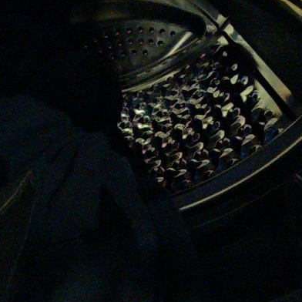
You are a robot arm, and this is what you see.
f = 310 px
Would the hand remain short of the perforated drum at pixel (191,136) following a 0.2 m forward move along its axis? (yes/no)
Yes
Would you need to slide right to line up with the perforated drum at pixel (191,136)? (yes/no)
Yes
